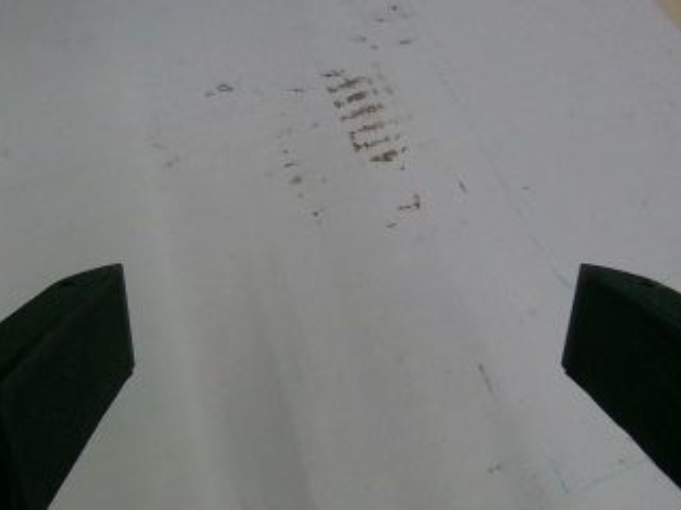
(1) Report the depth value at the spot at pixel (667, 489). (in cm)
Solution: 22.4 cm.
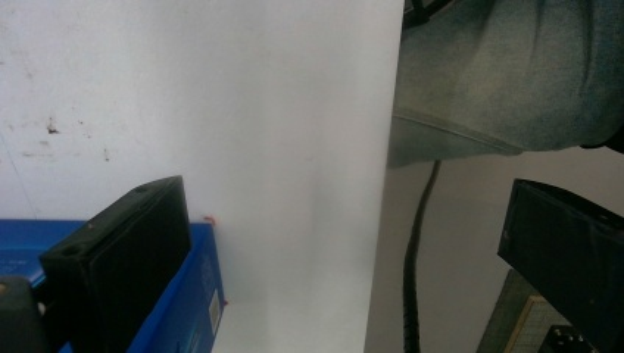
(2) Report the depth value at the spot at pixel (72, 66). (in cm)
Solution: 22.0 cm.
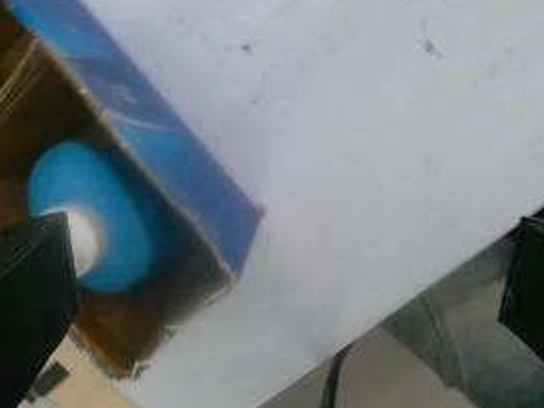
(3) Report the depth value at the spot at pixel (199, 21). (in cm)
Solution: 34.9 cm.
